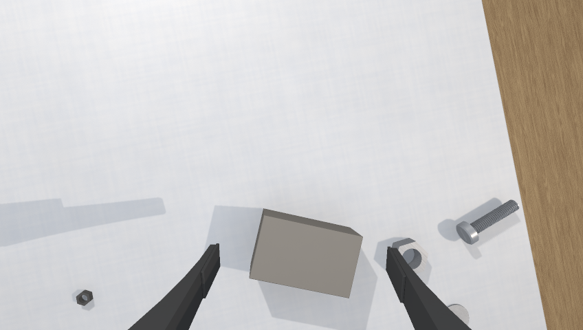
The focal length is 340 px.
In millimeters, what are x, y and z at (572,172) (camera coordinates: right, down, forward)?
(1114, 29, 1334)

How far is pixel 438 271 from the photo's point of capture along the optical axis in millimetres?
290

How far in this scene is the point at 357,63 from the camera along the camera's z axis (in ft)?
0.927

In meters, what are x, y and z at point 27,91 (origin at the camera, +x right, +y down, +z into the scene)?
(-0.203, -0.056, 0.259)

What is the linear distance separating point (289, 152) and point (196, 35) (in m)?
0.120

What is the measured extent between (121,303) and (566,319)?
1.703 meters

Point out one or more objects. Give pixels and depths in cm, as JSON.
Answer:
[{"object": "nut", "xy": [418, 254], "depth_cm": 28.0}, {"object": "bolt", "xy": [485, 222], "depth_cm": 27.9}, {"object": "block", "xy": [305, 254], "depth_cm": 24.2}]

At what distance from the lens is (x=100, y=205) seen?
0.868 feet

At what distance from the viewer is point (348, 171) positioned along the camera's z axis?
282 millimetres

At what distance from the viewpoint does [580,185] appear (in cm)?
133.7

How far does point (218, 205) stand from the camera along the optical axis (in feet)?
0.895

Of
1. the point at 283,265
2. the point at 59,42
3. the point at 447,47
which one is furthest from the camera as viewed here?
the point at 447,47

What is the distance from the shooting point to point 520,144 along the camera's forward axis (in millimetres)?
1313

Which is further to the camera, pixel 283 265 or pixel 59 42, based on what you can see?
pixel 59 42

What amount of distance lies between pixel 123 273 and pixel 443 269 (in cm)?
26.6

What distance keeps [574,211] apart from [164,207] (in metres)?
1.632

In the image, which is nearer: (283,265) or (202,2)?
(283,265)

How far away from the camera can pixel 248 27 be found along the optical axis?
274mm
